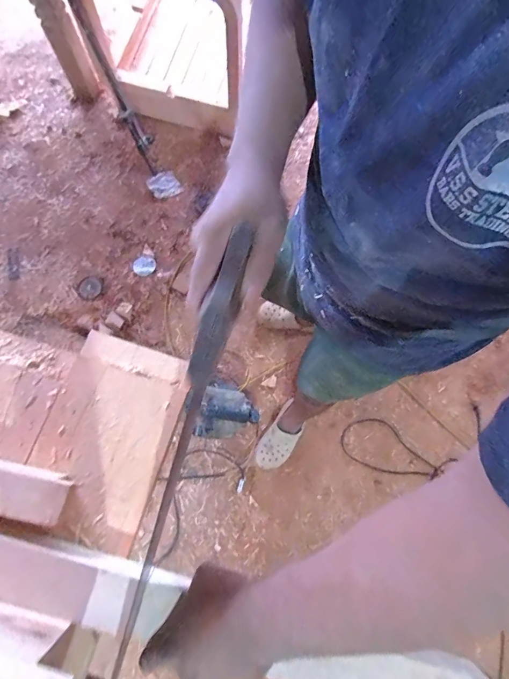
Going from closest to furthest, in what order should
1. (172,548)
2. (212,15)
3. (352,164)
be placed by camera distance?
(352,164)
(172,548)
(212,15)

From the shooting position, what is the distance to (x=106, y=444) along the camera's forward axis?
426 millimetres

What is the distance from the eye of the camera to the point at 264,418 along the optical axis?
1283mm

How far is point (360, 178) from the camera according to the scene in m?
0.26

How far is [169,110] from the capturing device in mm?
1495

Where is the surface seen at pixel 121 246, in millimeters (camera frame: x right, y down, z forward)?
(-535, -372, 1405)

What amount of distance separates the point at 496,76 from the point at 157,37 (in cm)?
192.6

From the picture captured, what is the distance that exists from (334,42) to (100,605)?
528mm

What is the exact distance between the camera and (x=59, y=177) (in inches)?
58.66

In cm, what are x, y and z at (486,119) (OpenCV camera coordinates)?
(10.8, -10.2, 16.3)

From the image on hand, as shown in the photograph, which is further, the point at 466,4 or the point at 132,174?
the point at 132,174

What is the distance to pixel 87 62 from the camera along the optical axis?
151.6cm

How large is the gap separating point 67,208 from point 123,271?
1.233 feet

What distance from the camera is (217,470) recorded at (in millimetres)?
1236

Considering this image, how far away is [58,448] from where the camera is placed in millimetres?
424

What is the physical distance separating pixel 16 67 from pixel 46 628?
220.6 centimetres

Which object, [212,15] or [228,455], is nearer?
[228,455]

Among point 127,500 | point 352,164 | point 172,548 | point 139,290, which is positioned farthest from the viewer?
point 139,290

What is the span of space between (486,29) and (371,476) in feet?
4.32

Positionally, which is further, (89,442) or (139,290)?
(139,290)

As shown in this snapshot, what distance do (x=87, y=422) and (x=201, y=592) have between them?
22.9 cm

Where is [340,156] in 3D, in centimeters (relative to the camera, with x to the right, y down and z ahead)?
(6.7, -14.3, 27.4)

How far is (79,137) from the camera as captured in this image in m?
1.54
